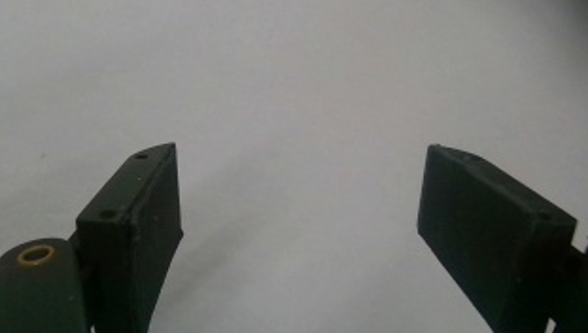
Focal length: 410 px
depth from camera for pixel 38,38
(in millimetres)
158 mm or so.
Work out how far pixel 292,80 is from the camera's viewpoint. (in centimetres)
Looks like 20.0 cm.
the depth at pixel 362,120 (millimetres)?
Close to 204 mm.
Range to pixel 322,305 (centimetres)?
Roughly 15.2 cm from the viewpoint.
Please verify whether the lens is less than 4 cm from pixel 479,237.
Nope.
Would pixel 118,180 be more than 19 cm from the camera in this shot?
Nope.
